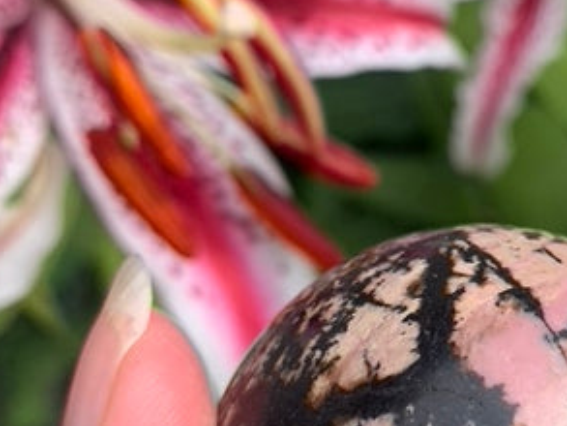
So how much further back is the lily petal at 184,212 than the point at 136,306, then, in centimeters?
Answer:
~4.8 centimeters
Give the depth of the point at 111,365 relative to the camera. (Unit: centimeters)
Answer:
~23.5 centimeters
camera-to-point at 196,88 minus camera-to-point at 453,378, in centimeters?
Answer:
~6.4 centimeters
